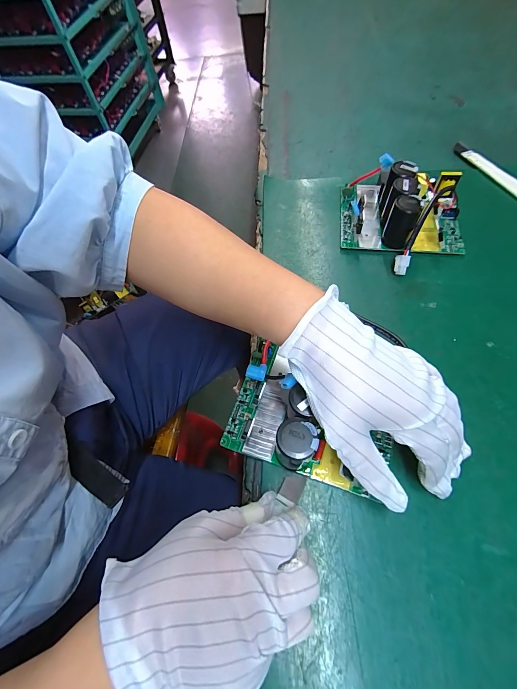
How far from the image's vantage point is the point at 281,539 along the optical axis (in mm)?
191

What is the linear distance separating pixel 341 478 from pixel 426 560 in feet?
0.25

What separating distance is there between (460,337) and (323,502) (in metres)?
0.21

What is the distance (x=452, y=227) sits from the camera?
0.38m

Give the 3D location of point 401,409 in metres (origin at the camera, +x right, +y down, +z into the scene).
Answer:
(0.089, 0.040, 0.193)

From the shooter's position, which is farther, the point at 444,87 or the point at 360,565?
the point at 444,87

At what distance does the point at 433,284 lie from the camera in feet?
1.12

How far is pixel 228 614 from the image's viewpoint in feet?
0.54

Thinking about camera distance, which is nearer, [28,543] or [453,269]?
[28,543]

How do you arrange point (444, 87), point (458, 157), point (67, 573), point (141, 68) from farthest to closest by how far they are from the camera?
point (141, 68) → point (444, 87) → point (458, 157) → point (67, 573)

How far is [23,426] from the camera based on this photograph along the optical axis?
206 millimetres

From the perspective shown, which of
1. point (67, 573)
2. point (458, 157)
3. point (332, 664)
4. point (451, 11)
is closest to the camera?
point (332, 664)

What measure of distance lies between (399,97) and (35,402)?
27.94 inches

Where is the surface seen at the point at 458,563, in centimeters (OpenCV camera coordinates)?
(14.3, 15.7, 22.2)

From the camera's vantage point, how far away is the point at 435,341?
0.31m

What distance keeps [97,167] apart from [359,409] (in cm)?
24.4

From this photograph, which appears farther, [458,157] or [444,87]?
[444,87]

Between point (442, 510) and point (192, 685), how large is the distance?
0.20m

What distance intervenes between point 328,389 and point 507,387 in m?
0.20

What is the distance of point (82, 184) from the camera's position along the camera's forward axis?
21.1 cm

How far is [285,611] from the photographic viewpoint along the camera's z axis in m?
0.17

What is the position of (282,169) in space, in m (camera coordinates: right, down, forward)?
(0.036, -0.265, 0.468)

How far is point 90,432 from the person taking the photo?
12.92 inches
